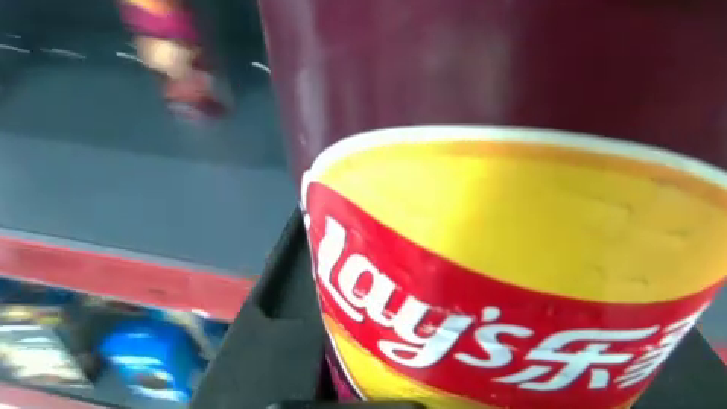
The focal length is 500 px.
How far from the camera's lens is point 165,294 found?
0.449 meters

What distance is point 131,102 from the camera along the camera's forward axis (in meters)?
0.605

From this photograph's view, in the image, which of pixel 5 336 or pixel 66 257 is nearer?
pixel 66 257

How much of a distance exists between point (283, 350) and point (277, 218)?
365 millimetres

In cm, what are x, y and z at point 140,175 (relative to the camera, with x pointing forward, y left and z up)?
(50.8, 21.6, 2.9)

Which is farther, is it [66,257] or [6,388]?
[6,388]

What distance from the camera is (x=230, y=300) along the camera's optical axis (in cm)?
42.4

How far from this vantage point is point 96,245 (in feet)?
1.491

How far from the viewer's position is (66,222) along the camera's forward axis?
479 mm

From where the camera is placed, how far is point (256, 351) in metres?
0.079

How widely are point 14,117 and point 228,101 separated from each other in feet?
0.894

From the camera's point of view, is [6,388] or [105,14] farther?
[6,388]

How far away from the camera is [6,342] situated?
0.835 metres

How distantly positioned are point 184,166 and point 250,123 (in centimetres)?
7.8

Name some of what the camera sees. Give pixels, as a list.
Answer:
- maroon chips can (534, 91)

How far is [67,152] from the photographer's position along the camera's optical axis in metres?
0.557

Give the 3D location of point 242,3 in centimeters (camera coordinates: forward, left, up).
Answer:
(54.0, 12.9, 21.5)

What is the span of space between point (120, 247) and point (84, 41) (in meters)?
0.378
